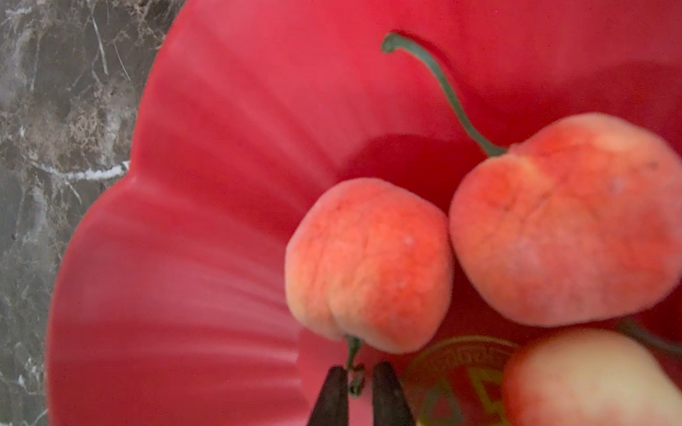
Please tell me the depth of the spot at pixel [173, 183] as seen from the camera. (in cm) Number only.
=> 8.9
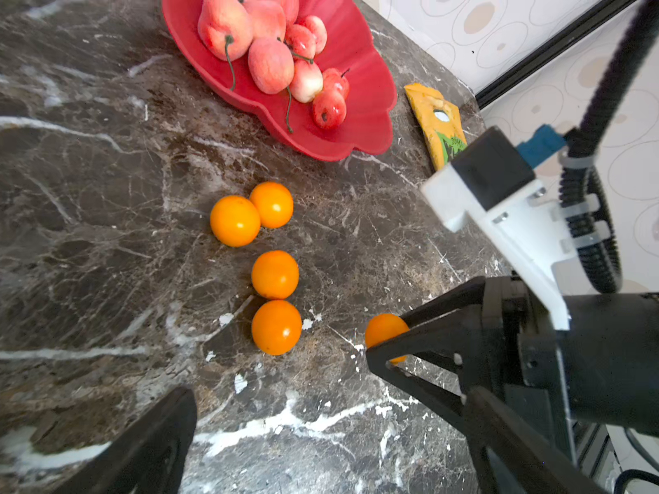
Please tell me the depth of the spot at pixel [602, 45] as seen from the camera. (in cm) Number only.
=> 58.6
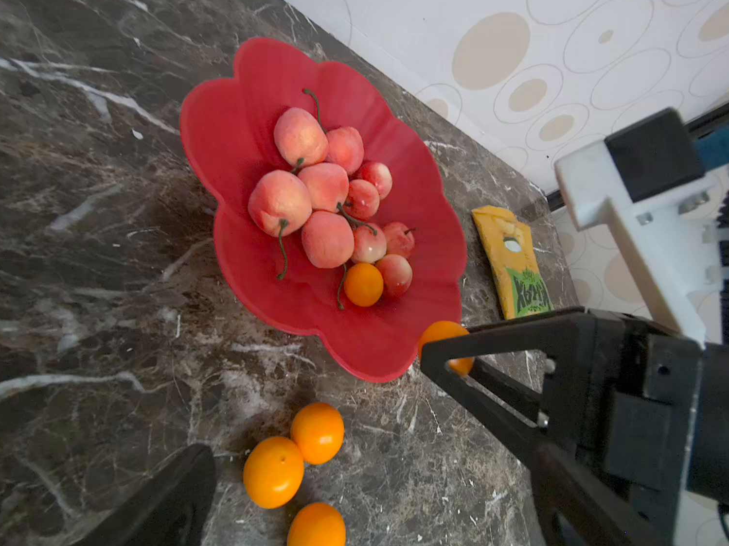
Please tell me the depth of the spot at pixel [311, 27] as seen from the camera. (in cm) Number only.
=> 37.0
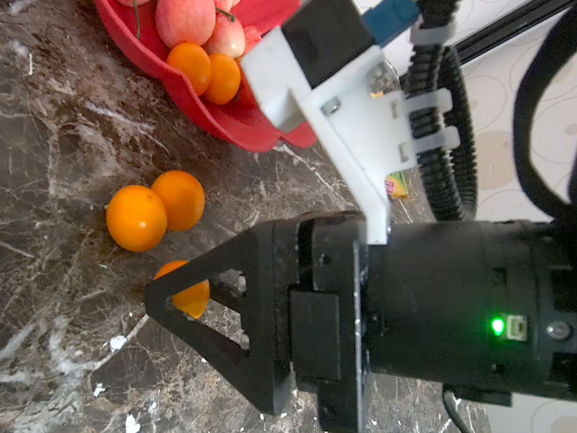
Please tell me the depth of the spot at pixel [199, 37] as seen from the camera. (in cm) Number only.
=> 25.0
